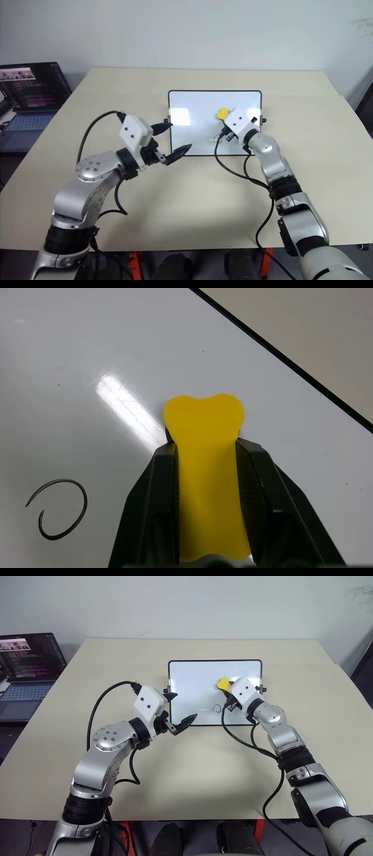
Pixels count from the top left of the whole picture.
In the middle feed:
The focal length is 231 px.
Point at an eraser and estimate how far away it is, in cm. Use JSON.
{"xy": [204, 462], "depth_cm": 9.2}
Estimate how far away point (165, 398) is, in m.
0.127
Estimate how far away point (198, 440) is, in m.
0.095
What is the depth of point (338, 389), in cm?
13.4
